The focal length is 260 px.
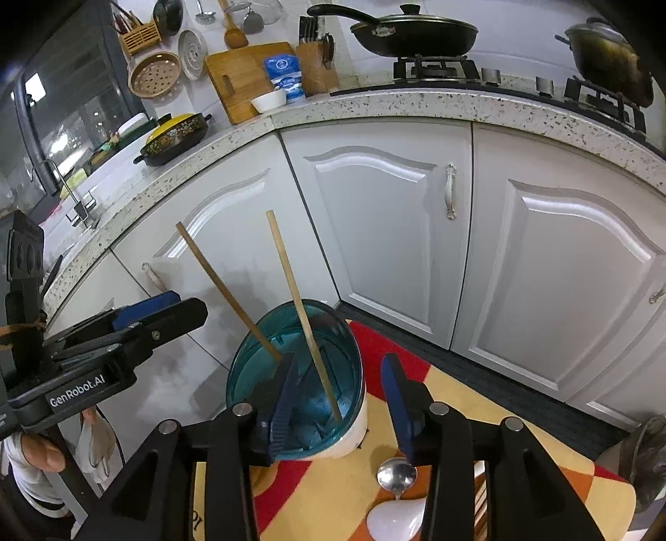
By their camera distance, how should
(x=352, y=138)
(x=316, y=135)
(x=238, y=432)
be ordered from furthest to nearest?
(x=316, y=135) > (x=352, y=138) > (x=238, y=432)

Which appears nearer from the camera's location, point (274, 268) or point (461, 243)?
point (461, 243)

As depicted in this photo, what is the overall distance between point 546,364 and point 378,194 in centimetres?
59.6

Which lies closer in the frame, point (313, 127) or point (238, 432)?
point (238, 432)

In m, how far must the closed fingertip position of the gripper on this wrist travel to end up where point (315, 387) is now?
0.109

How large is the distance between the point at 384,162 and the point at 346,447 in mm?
457

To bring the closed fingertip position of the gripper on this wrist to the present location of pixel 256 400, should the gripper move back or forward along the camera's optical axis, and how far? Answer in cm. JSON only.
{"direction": "back", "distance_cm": 4.3}

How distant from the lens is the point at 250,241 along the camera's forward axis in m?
0.607

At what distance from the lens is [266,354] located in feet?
0.757

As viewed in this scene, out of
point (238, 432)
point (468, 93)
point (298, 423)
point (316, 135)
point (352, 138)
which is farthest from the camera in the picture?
point (316, 135)

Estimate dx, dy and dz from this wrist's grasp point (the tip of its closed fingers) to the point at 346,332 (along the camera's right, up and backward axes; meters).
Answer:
(0.007, 0.010, -0.054)

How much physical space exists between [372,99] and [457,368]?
754 millimetres

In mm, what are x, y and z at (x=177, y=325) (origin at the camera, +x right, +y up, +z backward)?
(-90, -17, -126)

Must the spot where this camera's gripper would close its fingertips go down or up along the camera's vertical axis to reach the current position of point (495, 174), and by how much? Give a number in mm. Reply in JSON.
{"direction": "up", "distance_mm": 222}

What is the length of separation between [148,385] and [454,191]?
0.793 m

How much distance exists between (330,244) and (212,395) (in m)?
0.585

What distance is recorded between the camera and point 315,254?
0.806 meters

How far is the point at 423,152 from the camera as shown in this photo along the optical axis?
363 mm

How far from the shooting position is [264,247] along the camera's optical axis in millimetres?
646

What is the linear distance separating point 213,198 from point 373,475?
0.569 m

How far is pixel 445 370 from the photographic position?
730mm

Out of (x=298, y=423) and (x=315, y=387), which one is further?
(x=315, y=387)

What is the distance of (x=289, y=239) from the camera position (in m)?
0.701

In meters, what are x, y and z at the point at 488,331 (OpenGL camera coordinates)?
(0.390, -0.092, -0.565)

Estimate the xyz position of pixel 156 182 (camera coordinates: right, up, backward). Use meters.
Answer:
(-0.331, 0.209, -0.354)

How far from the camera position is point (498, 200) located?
13.15 inches

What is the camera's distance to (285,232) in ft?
2.230
